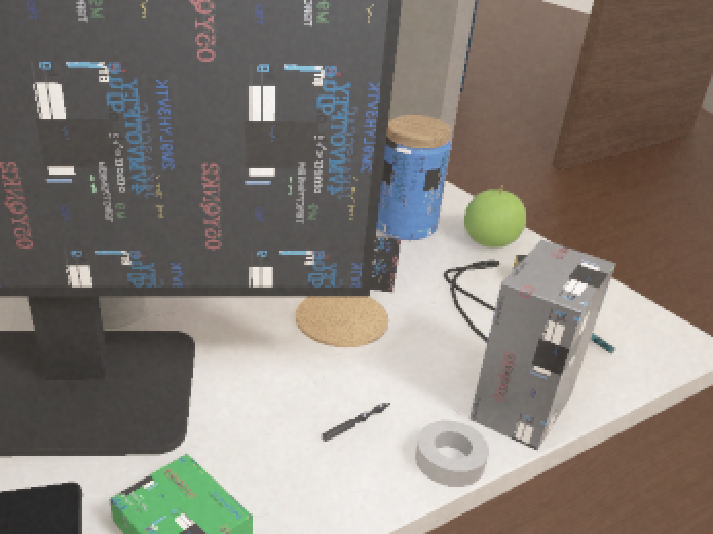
From the viewpoint of this photo, the jar near (414, 177) is 0.904 m away.
The straight-line distance between the jar near (414, 177) and the monitor near (23, 83) is 0.502 m.
The camera sees the box near (539, 341) at a depth of 0.604 m.
The coaster near (342, 321) sits 0.787 m from the camera.
In camera coordinates, the monitor near (23, 83) has a depth of 0.505 m.
The range from the camera to the spot at pixel (430, 276) is 0.887 m.
The range from the camera to the spot at pixel (703, 420) is 1.967 m.
The spot at pixel (169, 216) is at a depth of 0.574 m.
